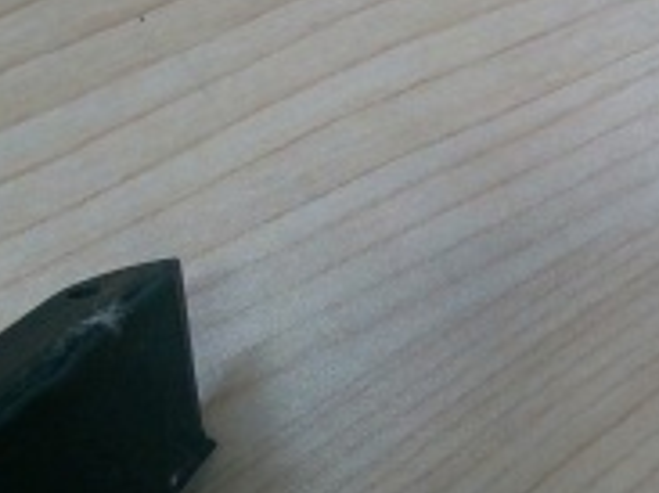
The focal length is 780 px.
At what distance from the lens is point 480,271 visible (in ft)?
0.363

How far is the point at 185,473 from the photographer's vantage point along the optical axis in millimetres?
91

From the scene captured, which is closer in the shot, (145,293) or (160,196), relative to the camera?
(145,293)

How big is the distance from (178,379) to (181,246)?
37 millimetres

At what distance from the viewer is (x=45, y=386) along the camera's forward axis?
69 millimetres

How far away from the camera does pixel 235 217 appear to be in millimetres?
121

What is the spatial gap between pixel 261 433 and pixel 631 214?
0.200 feet

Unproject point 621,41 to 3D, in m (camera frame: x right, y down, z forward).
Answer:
(0.047, -0.034, 0.122)

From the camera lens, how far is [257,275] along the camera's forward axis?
117mm

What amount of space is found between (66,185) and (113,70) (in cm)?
2.1

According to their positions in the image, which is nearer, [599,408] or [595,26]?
[599,408]

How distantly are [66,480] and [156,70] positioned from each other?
0.261 ft

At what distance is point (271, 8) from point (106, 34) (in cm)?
2.7

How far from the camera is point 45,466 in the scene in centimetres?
6.9

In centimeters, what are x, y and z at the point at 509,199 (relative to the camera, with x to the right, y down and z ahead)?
(2.7, -0.7, 11.4)

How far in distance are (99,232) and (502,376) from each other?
6.3cm

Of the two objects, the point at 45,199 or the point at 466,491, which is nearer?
the point at 466,491

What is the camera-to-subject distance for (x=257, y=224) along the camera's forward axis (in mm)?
120

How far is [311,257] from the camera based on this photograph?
0.116 m

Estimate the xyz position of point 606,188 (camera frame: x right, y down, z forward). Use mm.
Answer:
(41, -9, 112)

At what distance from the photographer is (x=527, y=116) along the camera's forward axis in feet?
0.392
